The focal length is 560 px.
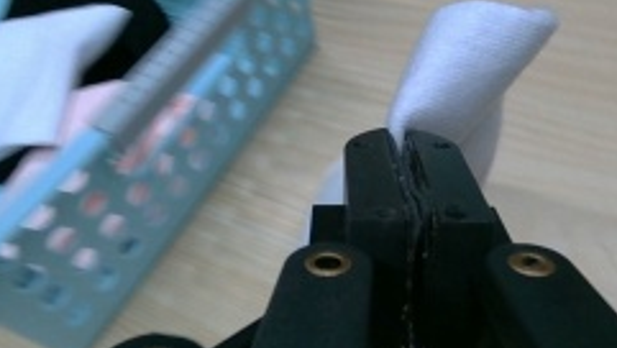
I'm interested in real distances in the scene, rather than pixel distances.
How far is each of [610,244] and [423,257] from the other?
158 mm

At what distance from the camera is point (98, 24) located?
28.9 cm

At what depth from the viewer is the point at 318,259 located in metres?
0.075

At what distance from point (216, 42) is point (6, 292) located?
0.106 meters

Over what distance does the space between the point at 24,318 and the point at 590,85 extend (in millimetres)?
249

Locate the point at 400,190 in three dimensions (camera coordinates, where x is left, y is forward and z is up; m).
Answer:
(-0.015, 0.089, -0.003)

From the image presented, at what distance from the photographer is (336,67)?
0.953ft

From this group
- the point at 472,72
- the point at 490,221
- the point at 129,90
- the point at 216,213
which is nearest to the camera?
the point at 490,221

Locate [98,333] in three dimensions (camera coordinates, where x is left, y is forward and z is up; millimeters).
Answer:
(81, 225, -62)

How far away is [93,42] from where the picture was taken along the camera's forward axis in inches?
11.26

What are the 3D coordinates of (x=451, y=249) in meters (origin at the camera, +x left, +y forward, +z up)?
(-0.020, 0.077, -0.010)

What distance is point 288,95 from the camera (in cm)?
28.5

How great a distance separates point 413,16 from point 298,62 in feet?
0.236

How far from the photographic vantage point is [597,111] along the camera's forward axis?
24.1cm

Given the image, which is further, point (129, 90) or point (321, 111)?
point (321, 111)

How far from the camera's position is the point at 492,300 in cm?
6.9

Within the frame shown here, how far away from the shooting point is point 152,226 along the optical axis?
0.229 m

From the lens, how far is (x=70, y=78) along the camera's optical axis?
27.3cm

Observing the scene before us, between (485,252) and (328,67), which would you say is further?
(328,67)

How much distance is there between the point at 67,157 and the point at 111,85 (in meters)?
0.101

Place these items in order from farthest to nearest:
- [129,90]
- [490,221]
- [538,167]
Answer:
[538,167], [129,90], [490,221]

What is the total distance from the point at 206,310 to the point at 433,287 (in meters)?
0.162

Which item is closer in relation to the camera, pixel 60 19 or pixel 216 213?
pixel 216 213
